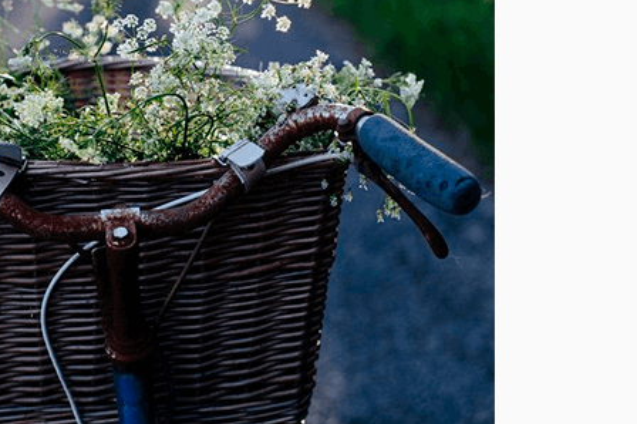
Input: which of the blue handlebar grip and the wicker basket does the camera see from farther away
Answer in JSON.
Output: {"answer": "wicker basket"}
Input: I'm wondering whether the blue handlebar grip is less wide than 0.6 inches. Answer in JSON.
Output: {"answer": false}
